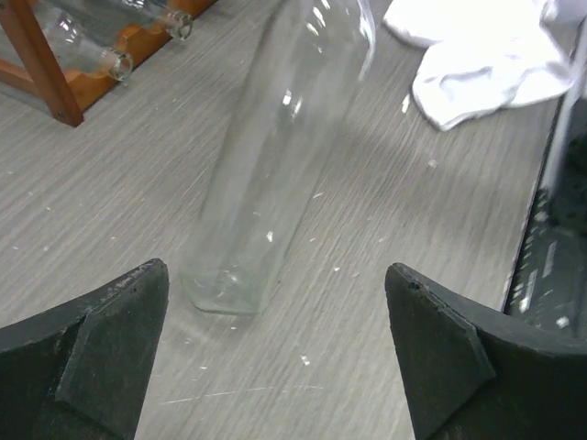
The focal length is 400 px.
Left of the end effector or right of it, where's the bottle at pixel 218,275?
left
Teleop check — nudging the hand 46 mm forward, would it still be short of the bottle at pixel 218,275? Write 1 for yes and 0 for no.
1
